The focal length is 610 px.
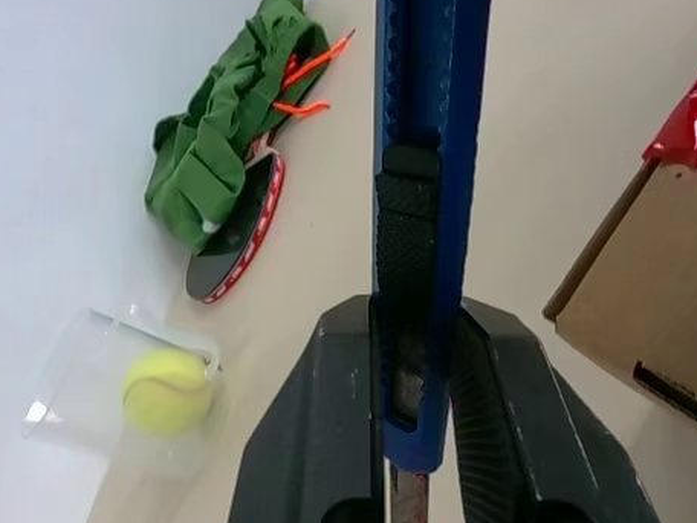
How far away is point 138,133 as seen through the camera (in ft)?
2.41

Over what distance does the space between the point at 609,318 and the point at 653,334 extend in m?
0.01

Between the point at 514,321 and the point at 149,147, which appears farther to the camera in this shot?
the point at 149,147

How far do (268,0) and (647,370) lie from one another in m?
0.81

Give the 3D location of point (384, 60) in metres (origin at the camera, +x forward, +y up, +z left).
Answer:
(0.075, 0.025, -0.004)

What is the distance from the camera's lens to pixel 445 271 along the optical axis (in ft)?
0.27

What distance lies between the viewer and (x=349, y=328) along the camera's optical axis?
7.9 centimetres

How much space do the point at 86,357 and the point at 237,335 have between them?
115 mm

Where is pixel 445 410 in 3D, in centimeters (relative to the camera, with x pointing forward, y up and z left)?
(9.5, -2.4, -1.5)

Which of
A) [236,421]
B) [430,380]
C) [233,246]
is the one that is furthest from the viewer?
[233,246]

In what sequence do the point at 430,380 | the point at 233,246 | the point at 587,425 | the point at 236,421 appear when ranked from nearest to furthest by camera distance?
1. the point at 587,425
2. the point at 430,380
3. the point at 236,421
4. the point at 233,246

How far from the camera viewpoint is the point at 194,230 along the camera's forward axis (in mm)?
626

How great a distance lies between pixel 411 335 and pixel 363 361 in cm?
1.8

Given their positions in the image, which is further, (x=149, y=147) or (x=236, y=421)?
(x=149, y=147)

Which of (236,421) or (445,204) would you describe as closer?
(445,204)

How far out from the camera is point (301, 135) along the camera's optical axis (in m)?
0.59

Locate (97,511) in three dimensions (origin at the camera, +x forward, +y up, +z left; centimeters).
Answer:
(58.1, -24.3, 24.4)

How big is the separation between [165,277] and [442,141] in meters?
0.67

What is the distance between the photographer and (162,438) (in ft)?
1.43

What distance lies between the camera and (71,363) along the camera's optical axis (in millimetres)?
414

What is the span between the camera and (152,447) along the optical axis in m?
0.43

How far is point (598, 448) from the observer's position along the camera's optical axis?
6.2 cm

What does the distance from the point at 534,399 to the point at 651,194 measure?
8.5cm
